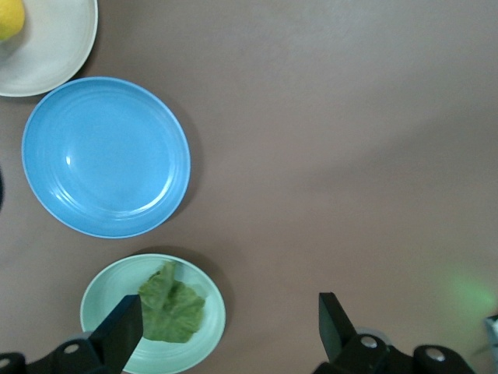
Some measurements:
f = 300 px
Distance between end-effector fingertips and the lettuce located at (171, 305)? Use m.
0.31 m

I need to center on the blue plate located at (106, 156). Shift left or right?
left

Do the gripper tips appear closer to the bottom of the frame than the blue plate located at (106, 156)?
yes

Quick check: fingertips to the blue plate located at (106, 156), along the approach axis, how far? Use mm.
232 mm

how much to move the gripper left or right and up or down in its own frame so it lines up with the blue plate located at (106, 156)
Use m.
0.17 m to the left, 0.07 m up

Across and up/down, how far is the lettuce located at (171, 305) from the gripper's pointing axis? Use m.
0.10 m to the left, 0.14 m down

